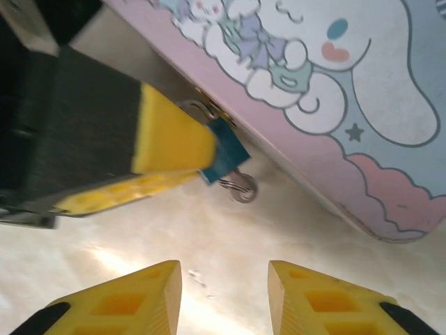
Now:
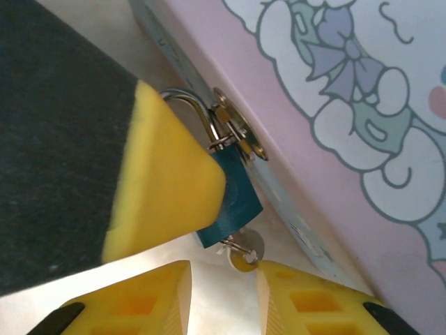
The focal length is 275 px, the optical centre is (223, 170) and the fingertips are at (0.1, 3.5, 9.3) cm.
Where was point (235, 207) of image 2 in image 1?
[226, 156]
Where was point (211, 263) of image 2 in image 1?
[231, 211]
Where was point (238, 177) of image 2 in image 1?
[228, 137]
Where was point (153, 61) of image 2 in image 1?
[169, 73]
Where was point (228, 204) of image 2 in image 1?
[220, 154]
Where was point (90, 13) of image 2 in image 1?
[124, 53]
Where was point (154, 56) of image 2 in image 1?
[168, 70]
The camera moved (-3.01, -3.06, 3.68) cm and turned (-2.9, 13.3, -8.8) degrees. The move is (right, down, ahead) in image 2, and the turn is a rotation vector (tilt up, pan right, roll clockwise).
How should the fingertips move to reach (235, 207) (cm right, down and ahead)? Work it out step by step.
In image 1: (226, 156)
Lens distortion: small
Corrected for the turn = (226, 156) rotated by (2.9, -13.3, 8.8) degrees = (165, 137)
Disparity in x = 165 − 235 = -70 px
Pixels from centre = 165 − 223 = -58 px
Depth = (focal length × move right − pixels from centre × move ahead) / disparity = (275 × (-3.01) − (-58) × 3.68) / (-70) = (-827.75 − (-213.44)) / (-70) = -614.31 / (-70) = 8.8 cm
Right of the camera = (x − centre x) × depth / focal length = (235 − 223) × 8.8 / 275 = 0.4 cm
Down from the camera = (y − centre y) × depth / focal length = (207 − 170) × 8.8 / 275 = 1.2 cm
Offset = (right, down, depth) − fingertips = (0.4, 1.2, 8.8) − (0.1, 3.5, 9.3) = (0.3, -2.3, -0.5) cm
If I closed now, would that point be between the fingertips? no
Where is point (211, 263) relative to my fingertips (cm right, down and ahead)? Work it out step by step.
In image 1: (231, 211)
Lens distortion: small
Corrected for the turn = (231, 211) rotated by (2.9, -13.3, 8.8) degrees = (161, 193)
Disparity in y = 193 − 263 = -70 px
Pixels from centre = 193 − 170 = 23 px
Depth = (focal length × move down − pixels from centre × move ahead) / disparity = (275 × (-3.06) − 23 × 3.68) / (-70) = (-841.5 − 84.64) / (-70) = -926.14 / (-70) = 13.2 cm
Right of the camera = (x − centre x) × depth / focal length = (211 − 223) × 13.2 / 275 = -0.6 cm
Down from the camera = (y − centre y) × depth / focal length = (263 − 170) × 13.2 / 275 = 4.5 cm
Offset = (right, down, depth) − fingertips = (-0.6, 4.5, 13.2) − (0.1, 3.5, 9.3) = (-0.7, 1.0, 3.9) cm
If I closed now, would that point be between the fingertips? no
